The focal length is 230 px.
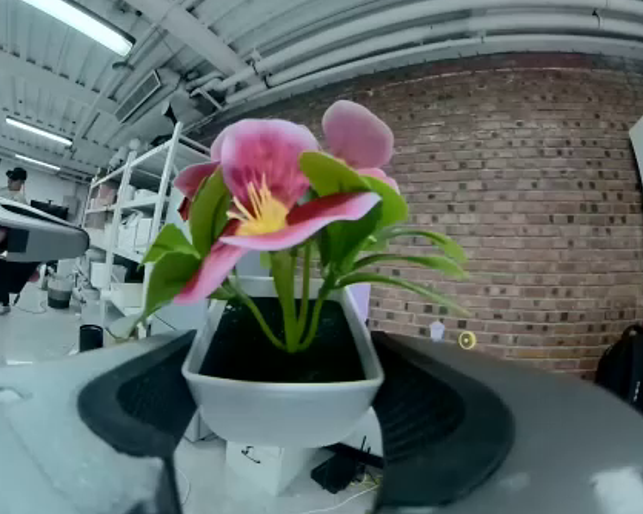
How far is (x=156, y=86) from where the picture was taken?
1.464 meters

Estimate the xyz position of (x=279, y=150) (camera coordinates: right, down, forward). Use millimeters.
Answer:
(-14, -36, 71)

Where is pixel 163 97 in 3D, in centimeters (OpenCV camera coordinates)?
(-157.2, -158.3, 166.1)

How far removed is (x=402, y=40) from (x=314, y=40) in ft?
1.868

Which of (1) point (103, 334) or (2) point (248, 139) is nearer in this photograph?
(2) point (248, 139)

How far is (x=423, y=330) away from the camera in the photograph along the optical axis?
4.047ft

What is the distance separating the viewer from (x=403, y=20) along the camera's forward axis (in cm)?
92.7

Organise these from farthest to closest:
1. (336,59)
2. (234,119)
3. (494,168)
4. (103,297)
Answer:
(234,119)
(103,297)
(336,59)
(494,168)

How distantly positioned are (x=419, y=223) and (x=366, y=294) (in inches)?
19.17

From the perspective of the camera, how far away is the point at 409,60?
1285 millimetres

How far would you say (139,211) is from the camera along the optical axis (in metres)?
1.603

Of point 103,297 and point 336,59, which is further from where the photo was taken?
point 103,297

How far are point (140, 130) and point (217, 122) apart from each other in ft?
4.364

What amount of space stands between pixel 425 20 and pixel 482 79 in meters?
0.520

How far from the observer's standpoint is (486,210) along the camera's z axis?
1.131 meters

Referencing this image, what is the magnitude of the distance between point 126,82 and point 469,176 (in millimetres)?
3385

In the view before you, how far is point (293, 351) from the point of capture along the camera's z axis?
0.087 metres

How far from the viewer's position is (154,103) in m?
1.747

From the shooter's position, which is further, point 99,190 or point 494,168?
point 99,190

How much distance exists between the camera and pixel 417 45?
1142 mm

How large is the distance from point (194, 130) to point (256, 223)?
282.0 cm

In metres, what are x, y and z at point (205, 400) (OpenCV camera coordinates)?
(-0.037, 0.050, 0.068)

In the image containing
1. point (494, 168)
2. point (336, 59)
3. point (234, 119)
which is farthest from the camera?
point (234, 119)
